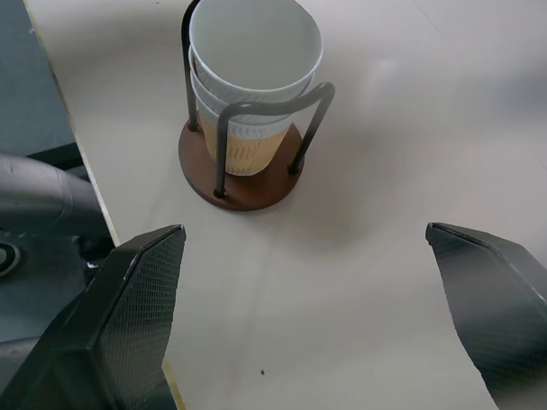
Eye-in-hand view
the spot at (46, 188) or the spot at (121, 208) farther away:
The spot at (46, 188)
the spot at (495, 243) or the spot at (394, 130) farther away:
The spot at (394, 130)
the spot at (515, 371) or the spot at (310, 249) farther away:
The spot at (310, 249)
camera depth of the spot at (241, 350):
25.5 centimetres
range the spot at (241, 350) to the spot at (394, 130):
24.3 centimetres
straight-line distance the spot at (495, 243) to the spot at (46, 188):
49.4 centimetres
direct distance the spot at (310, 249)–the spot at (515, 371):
22.0 centimetres
